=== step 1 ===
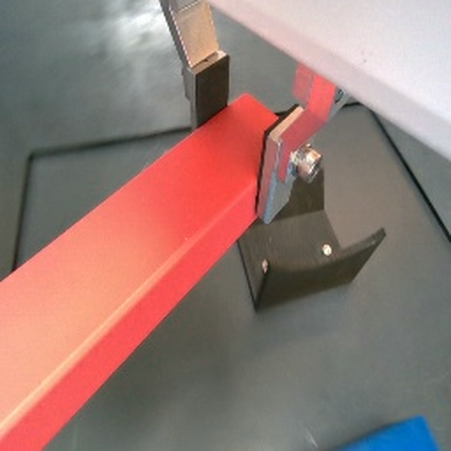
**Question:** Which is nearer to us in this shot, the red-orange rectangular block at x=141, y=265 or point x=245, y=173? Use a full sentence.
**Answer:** Measured from the camera, the closer of the red-orange rectangular block at x=141, y=265 and point x=245, y=173 is the red-orange rectangular block at x=141, y=265.

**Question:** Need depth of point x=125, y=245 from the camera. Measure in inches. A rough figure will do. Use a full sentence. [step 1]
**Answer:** Point x=125, y=245 appears at a camera distance of 5 inches.

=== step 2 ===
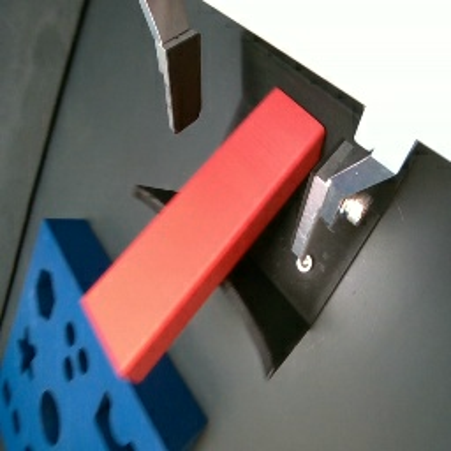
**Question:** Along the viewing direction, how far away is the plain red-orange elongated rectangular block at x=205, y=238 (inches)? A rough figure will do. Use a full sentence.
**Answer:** Measured from the camera, the plain red-orange elongated rectangular block at x=205, y=238 is 6 inches away.

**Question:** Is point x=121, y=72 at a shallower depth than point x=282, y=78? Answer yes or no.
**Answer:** No

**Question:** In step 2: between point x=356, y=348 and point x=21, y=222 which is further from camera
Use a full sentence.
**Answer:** As for point x=356, y=348 and point x=21, y=222, the farther away is point x=21, y=222.

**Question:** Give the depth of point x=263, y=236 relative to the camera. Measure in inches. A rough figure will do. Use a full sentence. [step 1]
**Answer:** From the lens, point x=263, y=236 is about 13 inches away.

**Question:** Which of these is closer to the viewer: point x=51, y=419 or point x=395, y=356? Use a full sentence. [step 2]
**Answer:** Of point x=395, y=356 and point x=51, y=419, the one nearer the lens is point x=395, y=356.

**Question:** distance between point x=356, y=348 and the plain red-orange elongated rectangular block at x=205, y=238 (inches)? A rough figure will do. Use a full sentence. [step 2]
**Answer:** The distance separating point x=356, y=348 and the plain red-orange elongated rectangular block at x=205, y=238 is roughly 5 inches.

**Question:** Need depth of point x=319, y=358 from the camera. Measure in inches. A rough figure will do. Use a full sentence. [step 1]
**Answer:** The range from the camera to point x=319, y=358 is 11 inches.

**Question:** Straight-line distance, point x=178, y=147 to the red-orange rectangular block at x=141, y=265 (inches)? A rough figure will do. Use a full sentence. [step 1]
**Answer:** A string stretched from point x=178, y=147 to the red-orange rectangular block at x=141, y=265 would measure 2 inches.

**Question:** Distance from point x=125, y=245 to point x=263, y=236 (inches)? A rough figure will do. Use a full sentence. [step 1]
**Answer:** Measured in 3D, the distance from point x=263, y=236 to point x=125, y=245 is 9 inches.

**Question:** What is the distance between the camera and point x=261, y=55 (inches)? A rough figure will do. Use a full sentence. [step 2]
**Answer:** The scene depth at point x=261, y=55 is 7 inches.

